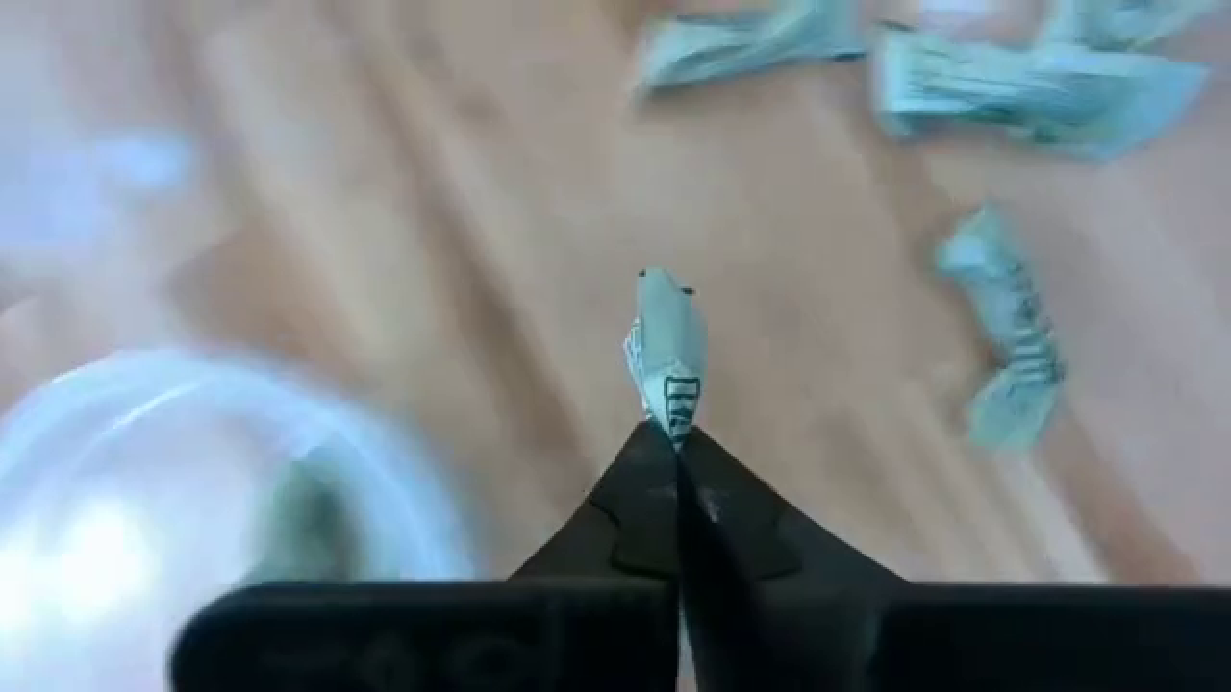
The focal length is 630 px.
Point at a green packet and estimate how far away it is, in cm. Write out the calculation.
Pixel: (1083, 102)
Opposite edges: (1031, 142), (1042, 45)
Apparent size = √((1042 - 1031)² + (142 - 45)²) = 98 px
Physical size ≈ 1.9 cm
Depth = focal length × physical size / apparent size = 630 × 1.9 / 98 = 12.2 cm
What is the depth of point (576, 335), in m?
0.152
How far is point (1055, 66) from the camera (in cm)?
12.3
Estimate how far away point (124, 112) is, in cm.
17.4
